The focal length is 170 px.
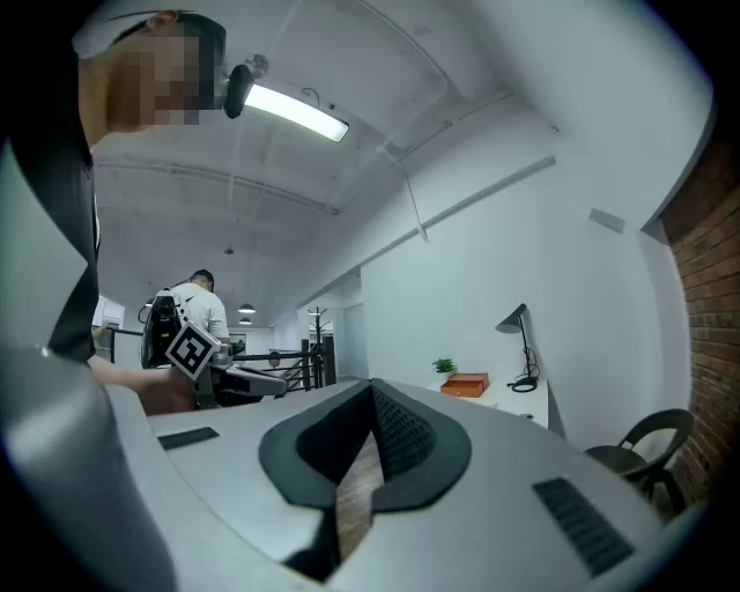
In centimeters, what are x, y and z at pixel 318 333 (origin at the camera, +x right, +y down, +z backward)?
(-84.3, 61.4, -265.3)

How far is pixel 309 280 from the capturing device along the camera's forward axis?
3.661 metres

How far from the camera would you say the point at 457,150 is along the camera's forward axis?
4.216ft

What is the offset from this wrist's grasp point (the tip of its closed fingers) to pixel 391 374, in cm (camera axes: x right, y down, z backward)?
(21.0, 78.4, -163.6)

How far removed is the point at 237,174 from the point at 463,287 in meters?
3.174

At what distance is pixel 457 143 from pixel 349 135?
1283 mm

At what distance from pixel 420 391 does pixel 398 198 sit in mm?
2124

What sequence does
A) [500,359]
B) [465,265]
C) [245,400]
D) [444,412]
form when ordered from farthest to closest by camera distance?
[465,265] → [500,359] → [245,400] → [444,412]

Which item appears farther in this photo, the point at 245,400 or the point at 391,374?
the point at 391,374

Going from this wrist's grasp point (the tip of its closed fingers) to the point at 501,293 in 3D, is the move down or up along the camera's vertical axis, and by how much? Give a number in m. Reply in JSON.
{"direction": "up", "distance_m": 0.064}

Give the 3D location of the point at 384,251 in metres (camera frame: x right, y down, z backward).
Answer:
(0.145, -0.506, -2.007)

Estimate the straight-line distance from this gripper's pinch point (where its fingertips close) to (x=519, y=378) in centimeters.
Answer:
133.4

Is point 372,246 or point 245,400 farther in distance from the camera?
point 372,246

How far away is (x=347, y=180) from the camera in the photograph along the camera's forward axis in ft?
7.667

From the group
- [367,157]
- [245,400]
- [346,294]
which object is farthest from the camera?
[346,294]

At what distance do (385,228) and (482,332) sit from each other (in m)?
1.489

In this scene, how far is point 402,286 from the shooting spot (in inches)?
69.43

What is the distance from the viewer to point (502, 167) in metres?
0.991

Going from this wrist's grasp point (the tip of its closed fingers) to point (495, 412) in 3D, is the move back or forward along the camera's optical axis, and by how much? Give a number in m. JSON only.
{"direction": "back", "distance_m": 0.046}

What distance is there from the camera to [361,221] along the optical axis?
7.810ft

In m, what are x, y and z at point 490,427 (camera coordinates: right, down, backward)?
(0.048, 0.053, -0.052)

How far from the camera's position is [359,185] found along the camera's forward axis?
7.860 ft

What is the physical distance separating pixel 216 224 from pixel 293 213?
5.683 feet

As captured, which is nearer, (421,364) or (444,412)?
(444,412)

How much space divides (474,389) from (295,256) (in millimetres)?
4846

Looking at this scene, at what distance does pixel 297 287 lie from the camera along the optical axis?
425.8cm

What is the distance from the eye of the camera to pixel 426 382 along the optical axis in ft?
4.651
